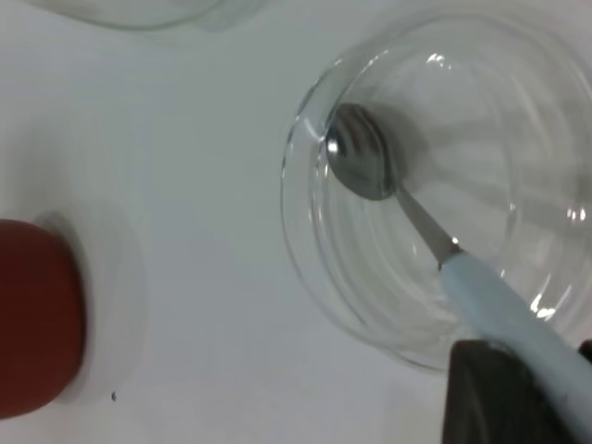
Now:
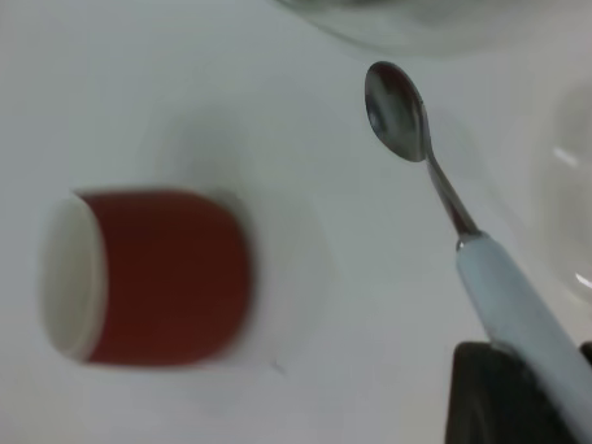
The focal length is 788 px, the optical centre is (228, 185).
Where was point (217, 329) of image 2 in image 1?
[45, 365]
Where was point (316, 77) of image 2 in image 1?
[113, 73]
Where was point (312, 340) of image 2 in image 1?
[142, 363]
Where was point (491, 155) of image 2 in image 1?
[266, 127]
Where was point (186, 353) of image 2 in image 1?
[13, 398]
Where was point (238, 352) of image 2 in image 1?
[83, 387]
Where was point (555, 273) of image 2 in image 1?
[335, 248]
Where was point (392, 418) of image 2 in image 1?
[218, 438]
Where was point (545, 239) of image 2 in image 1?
[322, 211]
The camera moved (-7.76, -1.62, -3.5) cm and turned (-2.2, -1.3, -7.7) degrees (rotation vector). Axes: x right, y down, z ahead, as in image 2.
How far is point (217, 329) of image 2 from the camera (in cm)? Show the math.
In image 1: (45, 365)
Lens distortion: small
Without the rotation = (45, 365) rotated by (2.2, 1.3, 7.7) degrees = (45, 308)
Shift in x = 45 - 217 = -172 px
Pixels from centre = 45 - 228 = -183 px
Depth = (focal length * move right - pixels from centre * move ahead) / shift = (788 * (-7.76) - (-183) * (-3.5)) / (-172) = (-6114.88 - 640.5) / (-172) = -6755.38 / (-172) = 39.3 cm
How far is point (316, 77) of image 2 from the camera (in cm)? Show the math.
In image 1: (113, 73)
Lens distortion: small
Without the rotation = (113, 73) rotated by (2.2, 1.3, 7.7) degrees = (149, 29)
Shift in x = 149 - 316 = -167 px
Pixels from centre = 149 - 228 = -79 px
Depth = (focal length * move right - pixels from centre * move ahead) / shift = (788 * (-7.76) - (-79) * (-3.5)) / (-167) = (-6114.88 - 276.5) / (-167) = -6391.38 / (-167) = 38.3 cm
